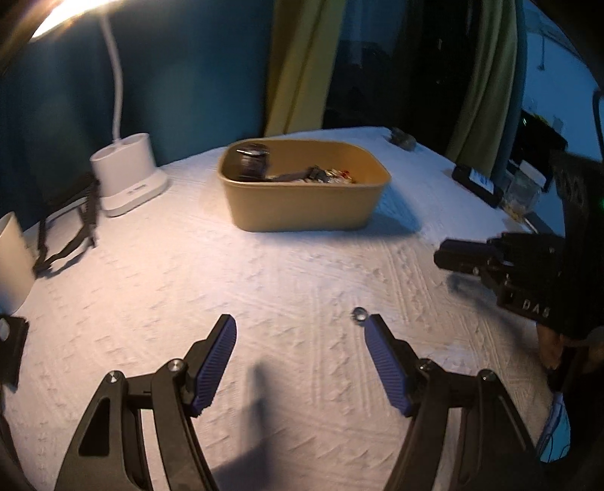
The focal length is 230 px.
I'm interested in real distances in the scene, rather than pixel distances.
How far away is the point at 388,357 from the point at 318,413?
0.216ft

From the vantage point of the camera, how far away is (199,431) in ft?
0.32

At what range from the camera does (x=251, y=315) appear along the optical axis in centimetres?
15.9

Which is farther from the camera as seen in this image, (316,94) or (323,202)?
(316,94)

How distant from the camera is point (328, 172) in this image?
28.3 centimetres

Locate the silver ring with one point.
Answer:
[358,315]

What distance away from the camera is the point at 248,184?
175 mm

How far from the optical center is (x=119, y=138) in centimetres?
22.4

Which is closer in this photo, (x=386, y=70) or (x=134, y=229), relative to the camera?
(x=134, y=229)

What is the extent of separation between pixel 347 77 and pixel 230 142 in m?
0.86

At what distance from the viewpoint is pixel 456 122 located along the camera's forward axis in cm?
69.9

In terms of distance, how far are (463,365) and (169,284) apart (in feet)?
0.81

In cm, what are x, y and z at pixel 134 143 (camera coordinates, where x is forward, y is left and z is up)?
(22.7, 22.1, 15.4)

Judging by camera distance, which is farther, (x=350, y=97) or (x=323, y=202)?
(x=350, y=97)

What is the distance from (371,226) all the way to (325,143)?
11.9 cm

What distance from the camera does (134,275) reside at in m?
0.17

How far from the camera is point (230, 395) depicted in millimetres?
118

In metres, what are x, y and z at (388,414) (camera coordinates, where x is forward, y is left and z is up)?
(0.114, -0.056, -0.099)
